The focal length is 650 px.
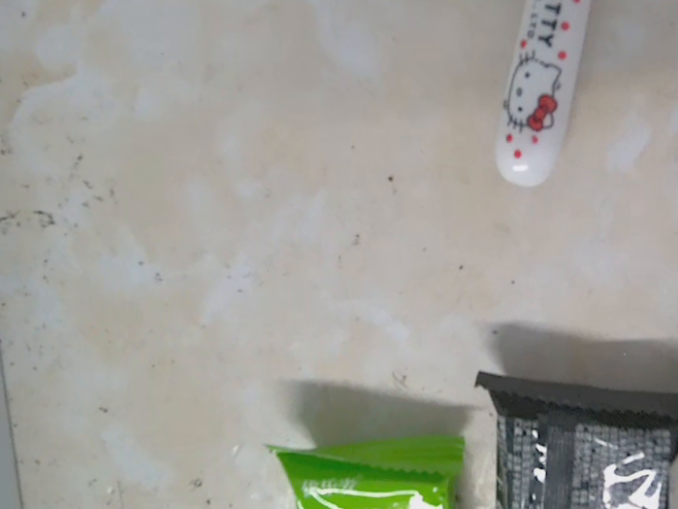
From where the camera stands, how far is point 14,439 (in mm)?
240

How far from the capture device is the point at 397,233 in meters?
0.17

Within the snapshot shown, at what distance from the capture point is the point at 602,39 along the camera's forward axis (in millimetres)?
139

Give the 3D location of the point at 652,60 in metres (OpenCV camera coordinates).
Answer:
(0.072, -0.041, 0.136)

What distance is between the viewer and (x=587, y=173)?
0.489 feet

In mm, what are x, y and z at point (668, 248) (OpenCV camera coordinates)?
(80, -1, 146)

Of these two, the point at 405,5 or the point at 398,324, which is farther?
the point at 398,324

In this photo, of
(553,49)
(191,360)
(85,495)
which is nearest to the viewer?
(553,49)

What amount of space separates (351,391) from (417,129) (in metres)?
0.07

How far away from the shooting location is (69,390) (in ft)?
0.74

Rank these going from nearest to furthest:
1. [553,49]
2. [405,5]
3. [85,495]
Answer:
[553,49] → [405,5] → [85,495]

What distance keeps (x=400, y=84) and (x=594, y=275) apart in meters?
0.07

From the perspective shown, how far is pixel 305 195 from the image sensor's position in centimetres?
17.9

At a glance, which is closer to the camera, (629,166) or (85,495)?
(629,166)

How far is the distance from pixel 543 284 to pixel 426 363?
0.04 meters

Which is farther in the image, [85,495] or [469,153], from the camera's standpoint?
[85,495]

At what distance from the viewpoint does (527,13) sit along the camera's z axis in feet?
0.45

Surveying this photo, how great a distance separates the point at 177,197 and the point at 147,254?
0.063 feet

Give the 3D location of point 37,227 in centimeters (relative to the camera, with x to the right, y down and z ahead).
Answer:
(-8.3, -0.8, 21.4)

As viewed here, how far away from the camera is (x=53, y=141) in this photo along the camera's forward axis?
203 mm

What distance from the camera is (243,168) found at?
18.4 centimetres
